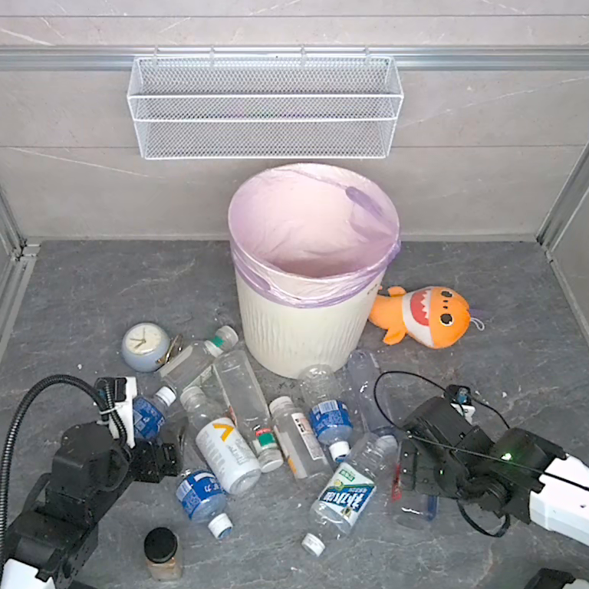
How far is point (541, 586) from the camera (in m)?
0.677
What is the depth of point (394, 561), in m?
0.821
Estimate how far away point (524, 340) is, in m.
1.068
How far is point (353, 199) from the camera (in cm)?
94.4
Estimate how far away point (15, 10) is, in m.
0.886
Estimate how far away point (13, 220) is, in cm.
121.6
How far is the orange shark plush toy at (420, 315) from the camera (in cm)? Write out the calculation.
Endpoints: (418, 344), (421, 286)
Physical size ≈ 10.6 cm
Apparent size = √((421 − 418)² + (344 − 286)²) = 58 px
Focal length ≈ 560 px
Depth = focal length × physical size / apparent size = 560 × 10.6 / 58 = 102.3 cm
